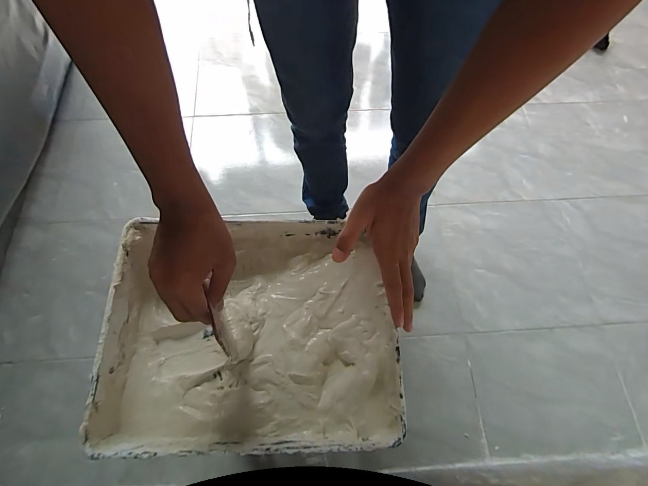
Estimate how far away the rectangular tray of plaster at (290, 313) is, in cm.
41.6
